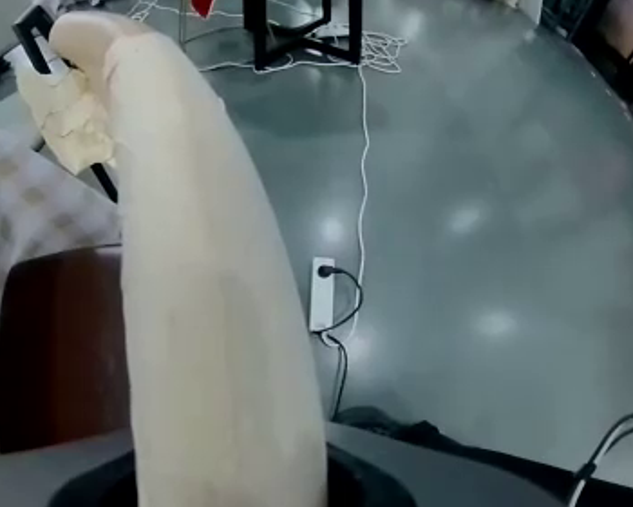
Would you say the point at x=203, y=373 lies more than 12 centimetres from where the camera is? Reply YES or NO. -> NO
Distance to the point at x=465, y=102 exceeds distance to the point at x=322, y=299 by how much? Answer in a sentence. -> The gap is 49.8 centimetres.
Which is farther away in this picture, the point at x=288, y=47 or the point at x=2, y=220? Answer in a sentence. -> The point at x=288, y=47 is further away.
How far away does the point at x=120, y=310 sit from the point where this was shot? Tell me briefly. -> Looks like 27.6 centimetres.
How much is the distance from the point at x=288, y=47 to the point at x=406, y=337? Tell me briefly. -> Approximately 130.3 centimetres.
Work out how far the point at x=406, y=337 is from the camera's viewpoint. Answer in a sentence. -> It's 73.9 centimetres away.
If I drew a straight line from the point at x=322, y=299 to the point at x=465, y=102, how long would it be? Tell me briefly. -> Estimated: 118.4 centimetres.
